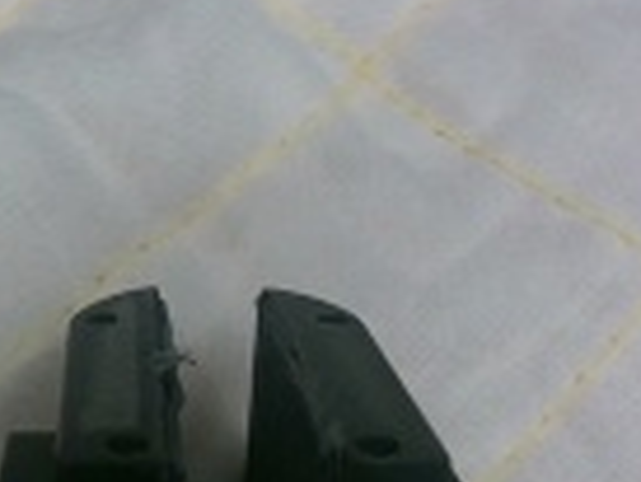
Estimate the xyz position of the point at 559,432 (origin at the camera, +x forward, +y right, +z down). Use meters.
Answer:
(0.120, 0.026, 0.022)

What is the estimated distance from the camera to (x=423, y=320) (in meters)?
0.125

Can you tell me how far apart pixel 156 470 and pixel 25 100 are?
75mm

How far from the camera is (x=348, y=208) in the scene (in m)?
0.132

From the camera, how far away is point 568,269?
13.3 centimetres

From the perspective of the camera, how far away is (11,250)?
0.392 feet

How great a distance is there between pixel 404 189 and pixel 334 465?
0.222 ft

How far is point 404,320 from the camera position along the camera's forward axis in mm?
125

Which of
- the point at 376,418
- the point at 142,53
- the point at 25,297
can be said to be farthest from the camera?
the point at 142,53

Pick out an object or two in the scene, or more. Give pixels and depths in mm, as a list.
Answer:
- cloth (432, 91): 145 mm

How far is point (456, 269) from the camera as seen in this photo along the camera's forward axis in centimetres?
13.0

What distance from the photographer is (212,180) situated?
0.430 ft

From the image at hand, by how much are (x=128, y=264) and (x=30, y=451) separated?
42 millimetres

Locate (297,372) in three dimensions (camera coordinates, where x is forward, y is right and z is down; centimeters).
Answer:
(8.4, -0.2, 1.1)

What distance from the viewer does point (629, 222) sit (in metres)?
0.138

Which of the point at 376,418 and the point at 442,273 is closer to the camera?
the point at 376,418

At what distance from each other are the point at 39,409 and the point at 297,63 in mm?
65

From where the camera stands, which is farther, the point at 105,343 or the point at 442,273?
the point at 442,273
